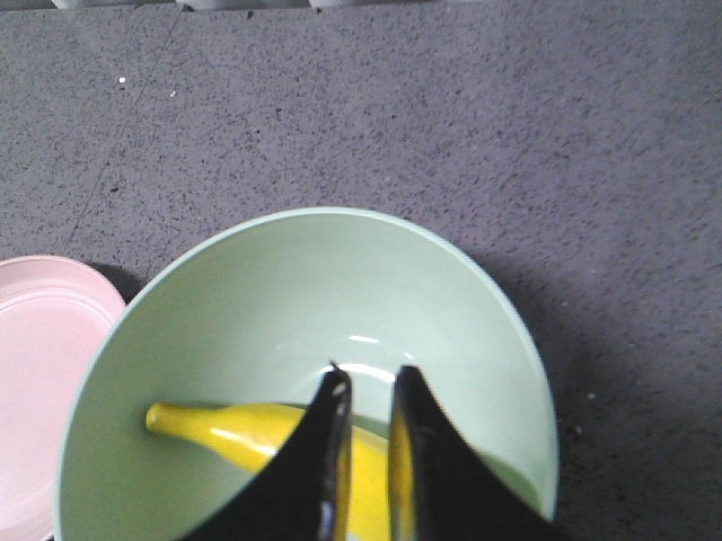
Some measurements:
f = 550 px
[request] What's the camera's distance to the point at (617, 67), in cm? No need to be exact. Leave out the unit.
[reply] 38
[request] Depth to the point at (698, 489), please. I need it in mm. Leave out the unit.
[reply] 252
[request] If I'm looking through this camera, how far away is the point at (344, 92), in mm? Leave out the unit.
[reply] 417
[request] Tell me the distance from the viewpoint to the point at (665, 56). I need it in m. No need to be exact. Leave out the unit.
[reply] 0.37
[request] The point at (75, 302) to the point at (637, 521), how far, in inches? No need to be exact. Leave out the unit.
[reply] 14
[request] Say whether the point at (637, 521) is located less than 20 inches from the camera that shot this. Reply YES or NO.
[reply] YES.
